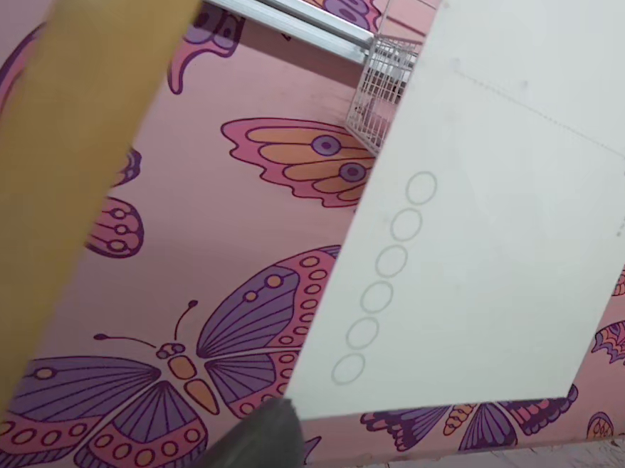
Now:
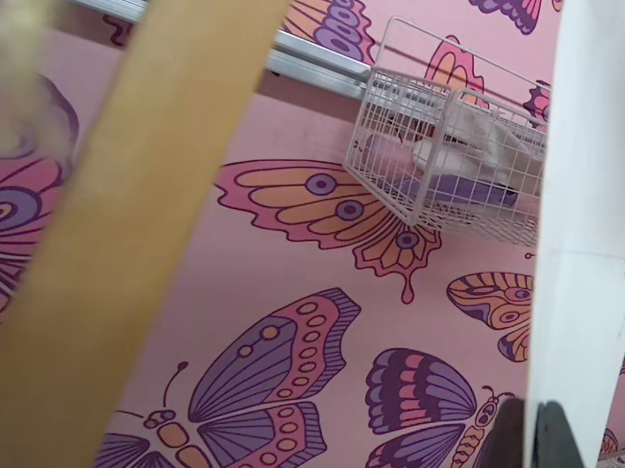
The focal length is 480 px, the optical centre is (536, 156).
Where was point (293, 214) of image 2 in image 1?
[299, 171]
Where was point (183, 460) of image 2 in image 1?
[190, 392]
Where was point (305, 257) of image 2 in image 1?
[309, 214]
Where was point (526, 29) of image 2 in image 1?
hidden
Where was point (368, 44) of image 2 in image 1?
[374, 15]
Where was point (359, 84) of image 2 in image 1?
[363, 51]
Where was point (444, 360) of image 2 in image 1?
hidden
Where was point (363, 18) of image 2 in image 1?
out of view
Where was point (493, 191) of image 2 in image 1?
hidden
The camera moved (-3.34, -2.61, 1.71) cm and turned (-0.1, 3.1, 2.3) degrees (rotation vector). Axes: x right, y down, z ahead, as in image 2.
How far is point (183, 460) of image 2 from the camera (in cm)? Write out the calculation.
Same point in image 1: (190, 392)
Lens distortion: small, but non-square pixels can throw off triangulation
Depth ≈ 40.5 cm
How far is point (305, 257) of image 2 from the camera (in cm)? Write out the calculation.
Same point in image 1: (309, 214)
Lens distortion: small
With the camera's turn undone = (309, 214) rotated by (0.1, -3.1, -2.3) degrees = (279, 225)
Disparity in y = 225 − 257 = -32 px
Pixels from centre = 225 − 156 = 69 px
Depth = (focal length × move down − pixels from centre × move ahead) ÷ disparity = (480 × (-2.61) − 69 × 1.71) ÷ (-32) = (-1252.8 − 117.99) ÷ (-32) = -1370.79 ÷ (-32) = 42.8 cm
